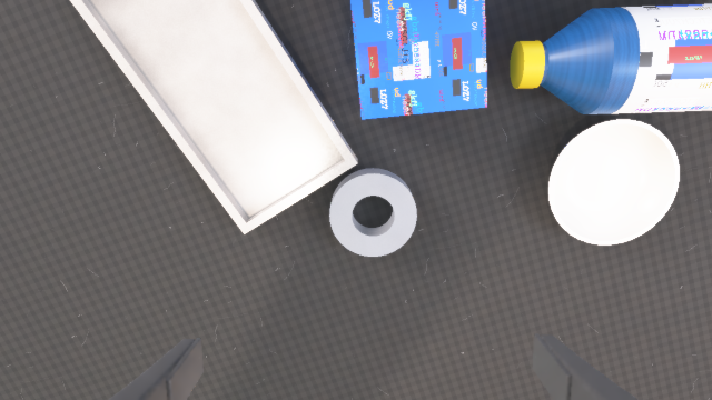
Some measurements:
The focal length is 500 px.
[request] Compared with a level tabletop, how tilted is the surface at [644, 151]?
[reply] 41 degrees
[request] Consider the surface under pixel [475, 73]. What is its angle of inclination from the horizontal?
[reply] 0 degrees
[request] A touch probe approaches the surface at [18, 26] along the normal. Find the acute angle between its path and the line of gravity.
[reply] 0 degrees
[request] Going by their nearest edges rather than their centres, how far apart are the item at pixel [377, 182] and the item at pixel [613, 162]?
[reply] 3.8 inches
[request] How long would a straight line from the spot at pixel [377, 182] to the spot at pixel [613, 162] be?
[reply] 7.1 inches
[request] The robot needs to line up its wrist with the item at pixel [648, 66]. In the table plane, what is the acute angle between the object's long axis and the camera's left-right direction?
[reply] 2 degrees
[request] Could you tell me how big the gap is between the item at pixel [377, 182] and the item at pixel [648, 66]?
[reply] 4.0 inches
